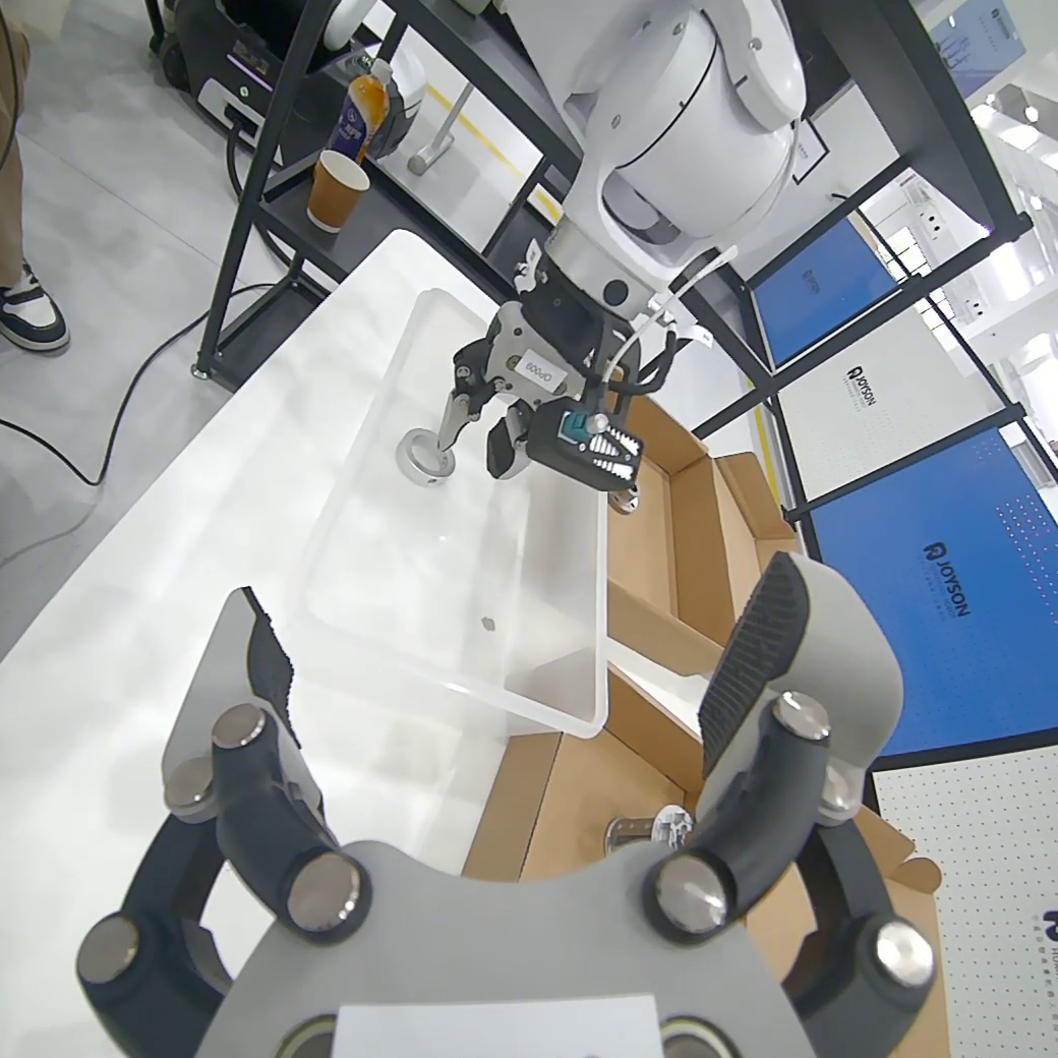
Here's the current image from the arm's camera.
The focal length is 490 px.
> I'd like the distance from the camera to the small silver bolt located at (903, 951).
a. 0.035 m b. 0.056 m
b. 0.056 m
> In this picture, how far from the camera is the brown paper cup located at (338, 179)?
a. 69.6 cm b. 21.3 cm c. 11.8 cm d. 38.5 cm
a. 69.6 cm
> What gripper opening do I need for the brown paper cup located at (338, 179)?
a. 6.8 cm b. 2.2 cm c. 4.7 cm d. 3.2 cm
a. 6.8 cm
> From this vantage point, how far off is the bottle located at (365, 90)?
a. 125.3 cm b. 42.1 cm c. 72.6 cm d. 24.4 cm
c. 72.6 cm
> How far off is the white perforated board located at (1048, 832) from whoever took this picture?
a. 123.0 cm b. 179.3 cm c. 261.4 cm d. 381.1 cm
a. 123.0 cm
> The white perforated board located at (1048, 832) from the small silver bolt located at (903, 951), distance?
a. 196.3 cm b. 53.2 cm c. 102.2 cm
a. 196.3 cm
